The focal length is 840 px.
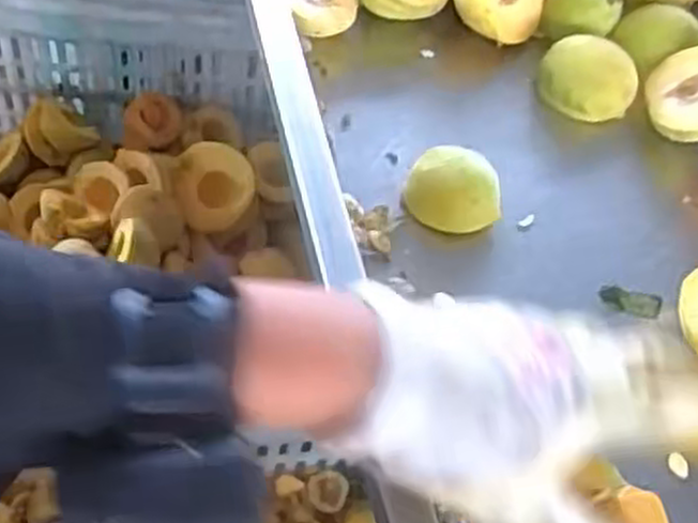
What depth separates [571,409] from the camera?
311 millimetres

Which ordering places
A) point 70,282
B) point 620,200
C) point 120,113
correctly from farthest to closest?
point 120,113
point 620,200
point 70,282

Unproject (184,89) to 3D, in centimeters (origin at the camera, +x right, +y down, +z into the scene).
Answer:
(-17.3, -17.7, 87.6)

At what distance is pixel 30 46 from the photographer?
0.81m

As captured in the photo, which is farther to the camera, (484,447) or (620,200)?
(620,200)

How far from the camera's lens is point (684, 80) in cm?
57.3

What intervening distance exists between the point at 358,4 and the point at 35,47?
38.0 cm

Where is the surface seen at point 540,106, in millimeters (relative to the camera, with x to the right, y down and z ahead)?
(123, -101, 583)

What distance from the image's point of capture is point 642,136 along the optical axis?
0.58 meters

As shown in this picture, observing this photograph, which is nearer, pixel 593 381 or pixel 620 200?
pixel 593 381

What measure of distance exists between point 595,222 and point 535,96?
4.36 inches

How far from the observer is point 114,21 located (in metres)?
0.79

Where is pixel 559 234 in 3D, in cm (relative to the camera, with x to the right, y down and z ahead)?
(12.0, -1.4, 51.2)

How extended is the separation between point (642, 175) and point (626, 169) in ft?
0.04

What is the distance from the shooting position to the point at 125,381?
0.908 feet

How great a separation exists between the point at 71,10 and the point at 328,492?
0.49 metres

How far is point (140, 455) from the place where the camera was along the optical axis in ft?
0.90

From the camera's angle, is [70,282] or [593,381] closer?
[70,282]

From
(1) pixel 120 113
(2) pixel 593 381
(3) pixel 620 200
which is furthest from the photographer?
(1) pixel 120 113

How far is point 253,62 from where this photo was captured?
33.22 inches

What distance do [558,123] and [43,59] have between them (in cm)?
51.3

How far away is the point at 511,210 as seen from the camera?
517 millimetres

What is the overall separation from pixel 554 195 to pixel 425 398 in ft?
0.91
